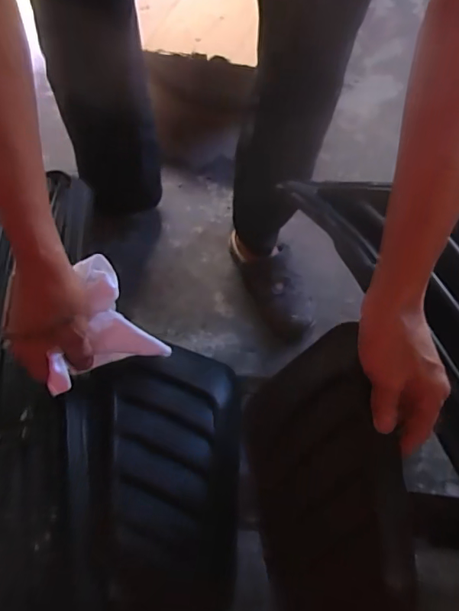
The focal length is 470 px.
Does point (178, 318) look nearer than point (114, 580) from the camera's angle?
No

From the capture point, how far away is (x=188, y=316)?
977 millimetres

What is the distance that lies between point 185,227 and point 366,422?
28.82 inches

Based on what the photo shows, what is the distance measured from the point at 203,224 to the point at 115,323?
0.604 m

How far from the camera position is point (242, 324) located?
3.160 feet

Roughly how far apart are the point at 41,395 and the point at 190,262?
562 millimetres

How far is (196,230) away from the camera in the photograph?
3.449 ft

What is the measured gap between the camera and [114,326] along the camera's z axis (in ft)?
1.604

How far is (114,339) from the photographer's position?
0.495 metres

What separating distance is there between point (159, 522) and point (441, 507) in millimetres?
324

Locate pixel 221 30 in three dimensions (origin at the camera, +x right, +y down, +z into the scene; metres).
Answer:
(-0.019, -0.645, 1.122)

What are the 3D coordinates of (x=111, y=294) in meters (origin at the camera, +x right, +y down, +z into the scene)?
(-0.112, -0.010, 0.457)

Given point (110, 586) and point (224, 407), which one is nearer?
point (110, 586)

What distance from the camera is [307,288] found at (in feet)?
3.137

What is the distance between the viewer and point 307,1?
0.567 metres

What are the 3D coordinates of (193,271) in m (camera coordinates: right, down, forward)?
(-0.077, -0.073, 1.024)

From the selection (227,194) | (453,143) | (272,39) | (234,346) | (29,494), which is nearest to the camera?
(453,143)

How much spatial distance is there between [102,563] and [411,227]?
16.38 inches

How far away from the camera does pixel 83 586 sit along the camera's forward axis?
1.479ft

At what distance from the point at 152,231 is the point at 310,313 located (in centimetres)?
38.6

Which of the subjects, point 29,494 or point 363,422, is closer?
point 363,422

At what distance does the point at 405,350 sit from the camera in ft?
1.207

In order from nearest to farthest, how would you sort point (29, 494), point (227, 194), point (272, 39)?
point (29, 494), point (272, 39), point (227, 194)
